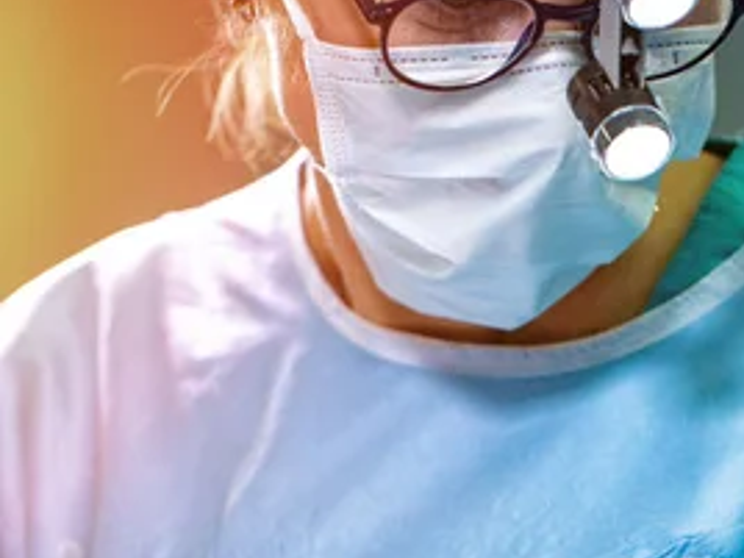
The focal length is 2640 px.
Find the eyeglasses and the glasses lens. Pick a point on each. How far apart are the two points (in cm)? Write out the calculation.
Eyeglasses: at (523, 20), depth ≈ 89.0 cm
Glasses lens: at (459, 37), depth ≈ 89.6 cm
Gap in the image plane ≈ 2.2 cm
Depth gap = 89.6 - 89.0 = 0.6 cm
Distance = sqrt(gap in the image plane^2 + depth gap^2) = sqrt(2.2^2 + 0.6^2) = 2.3 cm
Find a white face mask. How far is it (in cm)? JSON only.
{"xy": [484, 179], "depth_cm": 90.3}
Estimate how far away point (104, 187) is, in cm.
108.3
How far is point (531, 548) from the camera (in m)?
0.903
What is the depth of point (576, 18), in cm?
88.4
